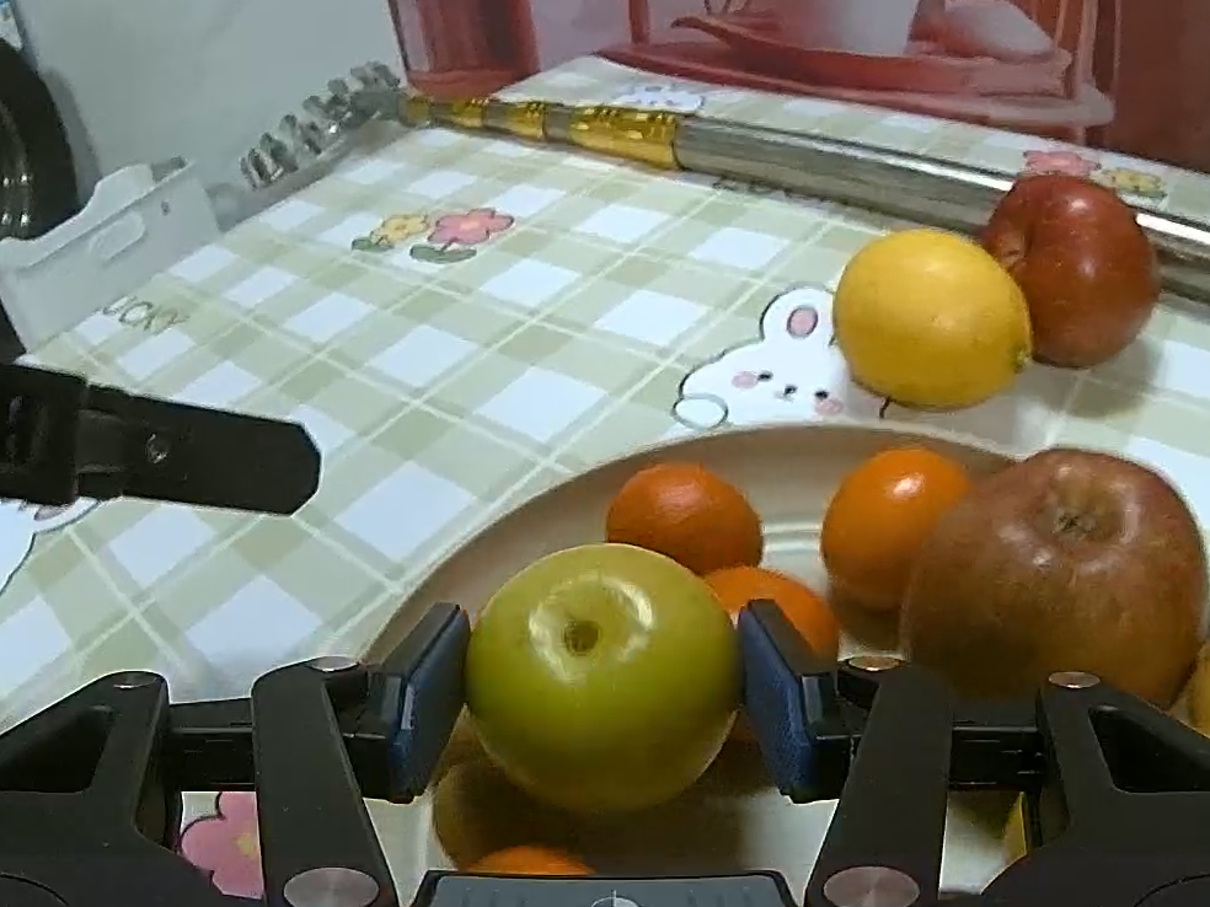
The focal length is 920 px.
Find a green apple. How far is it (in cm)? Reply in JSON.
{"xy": [604, 680], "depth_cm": 12.4}
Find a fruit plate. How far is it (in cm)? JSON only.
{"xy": [524, 520], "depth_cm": 23.0}
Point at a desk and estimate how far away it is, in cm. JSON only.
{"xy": [426, 336], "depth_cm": 36.4}
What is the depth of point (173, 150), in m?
1.387
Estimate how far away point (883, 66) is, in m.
0.677
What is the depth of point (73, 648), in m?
0.248
